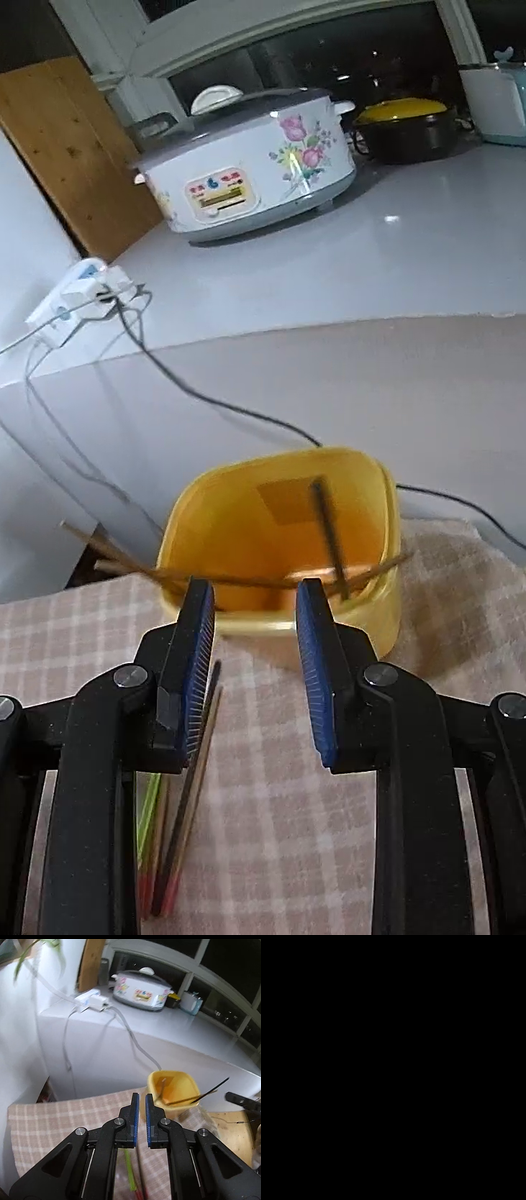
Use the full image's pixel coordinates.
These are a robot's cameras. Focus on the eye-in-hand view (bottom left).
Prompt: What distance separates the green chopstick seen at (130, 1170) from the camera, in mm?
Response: 236 millimeters from the camera.

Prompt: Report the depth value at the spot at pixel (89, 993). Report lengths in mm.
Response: Looks like 347 millimeters.

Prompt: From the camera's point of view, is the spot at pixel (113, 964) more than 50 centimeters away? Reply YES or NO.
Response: YES

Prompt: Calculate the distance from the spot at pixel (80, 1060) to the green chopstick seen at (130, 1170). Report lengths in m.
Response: Close to 0.391 meters.

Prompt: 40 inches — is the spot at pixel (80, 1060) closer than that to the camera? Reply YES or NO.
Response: YES

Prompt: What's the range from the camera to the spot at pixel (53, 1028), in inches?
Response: Looks like 13.3 inches.

